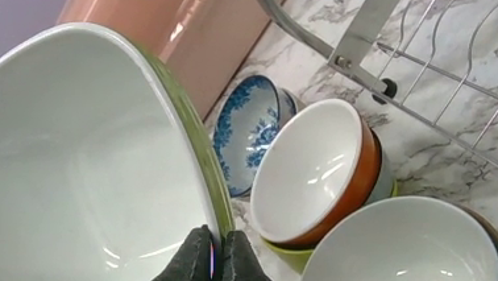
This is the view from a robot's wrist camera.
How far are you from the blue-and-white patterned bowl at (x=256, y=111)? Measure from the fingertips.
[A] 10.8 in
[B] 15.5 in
B

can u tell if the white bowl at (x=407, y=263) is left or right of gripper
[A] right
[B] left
A

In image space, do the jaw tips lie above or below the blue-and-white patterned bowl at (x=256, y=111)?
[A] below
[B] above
A

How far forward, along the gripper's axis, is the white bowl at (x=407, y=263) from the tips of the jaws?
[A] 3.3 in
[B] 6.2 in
A

